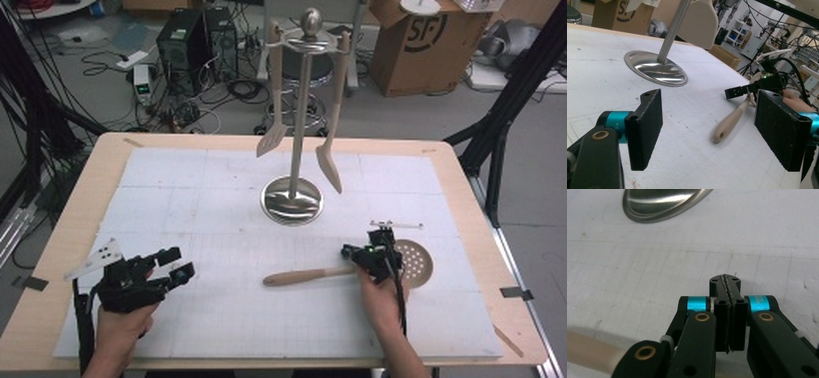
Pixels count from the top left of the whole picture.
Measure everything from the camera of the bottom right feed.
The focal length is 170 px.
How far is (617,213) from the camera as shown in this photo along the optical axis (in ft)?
0.72

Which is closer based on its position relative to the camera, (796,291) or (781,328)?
(781,328)

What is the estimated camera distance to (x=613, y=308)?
15.6 cm

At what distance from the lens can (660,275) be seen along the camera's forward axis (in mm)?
146

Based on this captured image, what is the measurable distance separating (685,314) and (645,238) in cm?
11.7

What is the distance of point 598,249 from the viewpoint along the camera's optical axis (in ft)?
0.67

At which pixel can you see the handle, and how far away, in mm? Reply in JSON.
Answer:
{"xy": [574, 346], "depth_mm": 136}

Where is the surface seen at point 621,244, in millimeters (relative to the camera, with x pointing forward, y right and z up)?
(190, -77, 42)

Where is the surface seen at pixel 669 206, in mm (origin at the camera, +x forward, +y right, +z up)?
(171, -23, 76)

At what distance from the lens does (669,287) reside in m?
0.14

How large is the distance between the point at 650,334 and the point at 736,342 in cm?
7.2

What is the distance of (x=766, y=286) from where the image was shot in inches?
4.02

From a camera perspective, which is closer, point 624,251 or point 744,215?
point 744,215

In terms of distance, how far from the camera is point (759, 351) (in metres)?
0.06

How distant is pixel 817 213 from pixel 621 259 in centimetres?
17.1

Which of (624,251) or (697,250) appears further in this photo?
(624,251)

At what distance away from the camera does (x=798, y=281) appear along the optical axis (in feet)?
0.31

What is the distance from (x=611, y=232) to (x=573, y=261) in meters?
0.06
